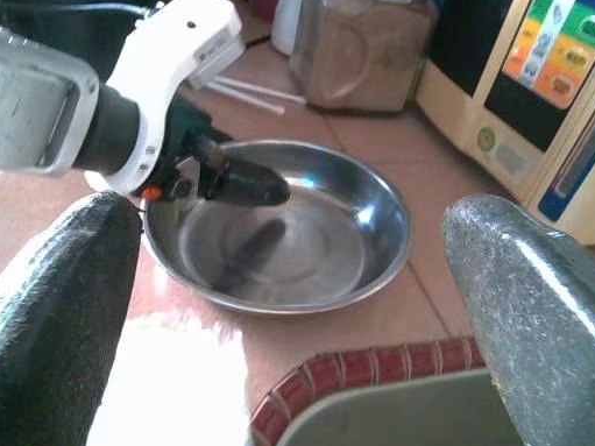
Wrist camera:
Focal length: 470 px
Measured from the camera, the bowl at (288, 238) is three hundred twenty-three millimetres away.
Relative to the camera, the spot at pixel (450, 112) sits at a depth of four hundred twenty-three millimetres.
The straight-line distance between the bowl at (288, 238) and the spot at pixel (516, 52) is two hundred twenty millimetres.
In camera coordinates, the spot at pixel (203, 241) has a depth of three hundred nine millimetres.
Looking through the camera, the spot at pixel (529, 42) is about three hundred thirty-one millimetres away.
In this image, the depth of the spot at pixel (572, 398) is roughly sixty-five millimetres.
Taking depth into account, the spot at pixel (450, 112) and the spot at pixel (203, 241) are two hundred sixty millimetres apart.
